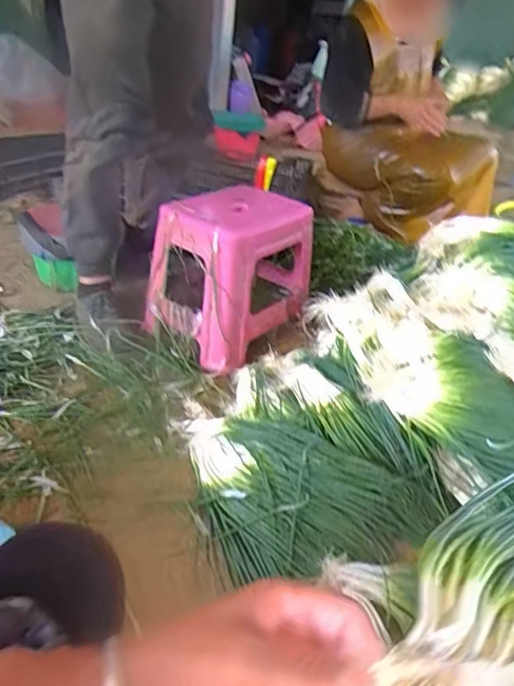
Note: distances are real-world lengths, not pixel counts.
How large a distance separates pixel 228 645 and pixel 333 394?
798mm

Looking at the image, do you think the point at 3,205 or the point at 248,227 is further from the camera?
the point at 3,205

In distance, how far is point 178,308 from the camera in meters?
1.240

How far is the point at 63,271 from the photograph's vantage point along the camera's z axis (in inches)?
57.88

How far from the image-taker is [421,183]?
5.554 ft

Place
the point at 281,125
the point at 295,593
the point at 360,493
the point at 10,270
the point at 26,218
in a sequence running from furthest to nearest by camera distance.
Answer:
1. the point at 281,125
2. the point at 10,270
3. the point at 26,218
4. the point at 360,493
5. the point at 295,593

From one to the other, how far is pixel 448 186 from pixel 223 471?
1.198 meters

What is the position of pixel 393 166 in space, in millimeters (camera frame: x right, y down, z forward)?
(431, -559, 1726)

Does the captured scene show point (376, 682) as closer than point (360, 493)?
Yes

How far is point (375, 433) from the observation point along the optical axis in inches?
37.90

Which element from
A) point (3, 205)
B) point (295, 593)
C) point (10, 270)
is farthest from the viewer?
point (3, 205)

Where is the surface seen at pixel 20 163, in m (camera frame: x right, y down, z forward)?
(-0.786, -0.597, 1.794)

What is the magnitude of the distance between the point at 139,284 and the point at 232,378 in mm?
537

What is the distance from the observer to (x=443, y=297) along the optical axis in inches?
43.78

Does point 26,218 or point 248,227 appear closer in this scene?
point 248,227

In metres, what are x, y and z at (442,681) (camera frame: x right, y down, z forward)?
(0.078, 0.143, 0.232)

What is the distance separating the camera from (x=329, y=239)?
1.575 meters

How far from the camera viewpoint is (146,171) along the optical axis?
131.7 cm

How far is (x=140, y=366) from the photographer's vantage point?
3.817ft

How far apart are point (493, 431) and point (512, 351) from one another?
0.143 m

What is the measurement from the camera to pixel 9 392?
104.7cm

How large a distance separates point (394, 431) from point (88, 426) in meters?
0.554

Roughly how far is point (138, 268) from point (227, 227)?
18.73 inches
